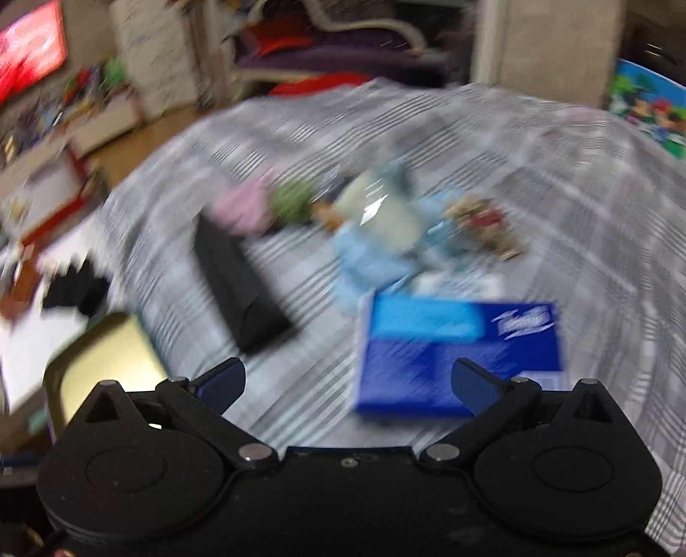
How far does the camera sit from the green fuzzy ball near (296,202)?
I'd estimate 36.4 cm.

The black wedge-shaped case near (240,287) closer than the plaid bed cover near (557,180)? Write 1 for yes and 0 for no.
1

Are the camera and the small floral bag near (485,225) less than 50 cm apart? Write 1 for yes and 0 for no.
1

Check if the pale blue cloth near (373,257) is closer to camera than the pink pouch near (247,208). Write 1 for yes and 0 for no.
1

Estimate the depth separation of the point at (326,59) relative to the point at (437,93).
About 72.7 cm.

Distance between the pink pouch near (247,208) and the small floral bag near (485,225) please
About 27.4 cm, straight-line.

